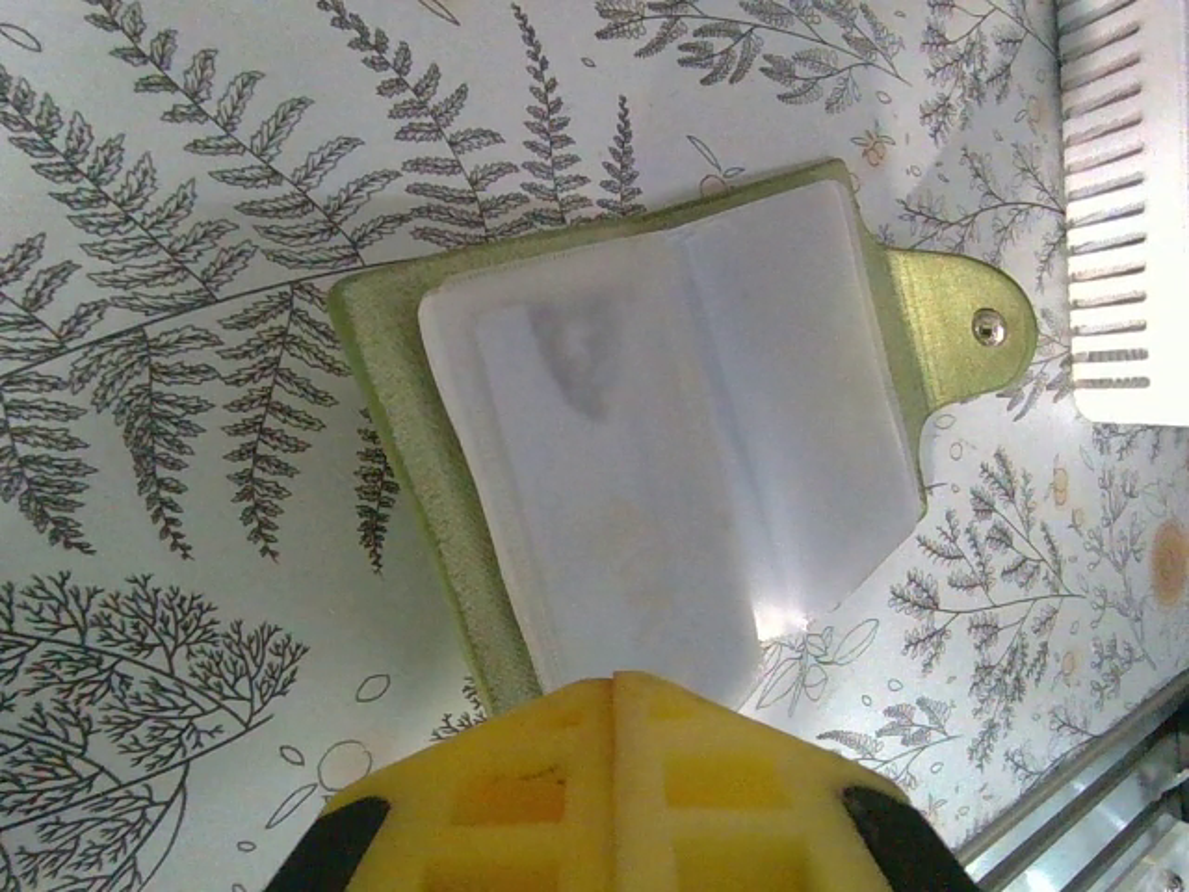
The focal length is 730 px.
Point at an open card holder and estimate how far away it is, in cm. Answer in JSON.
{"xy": [651, 428], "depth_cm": 13.6}
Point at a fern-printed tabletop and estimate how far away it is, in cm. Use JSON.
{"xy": [186, 223], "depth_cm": 11.2}
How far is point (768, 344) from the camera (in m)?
0.164
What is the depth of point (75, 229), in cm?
10.4
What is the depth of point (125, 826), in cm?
10.9
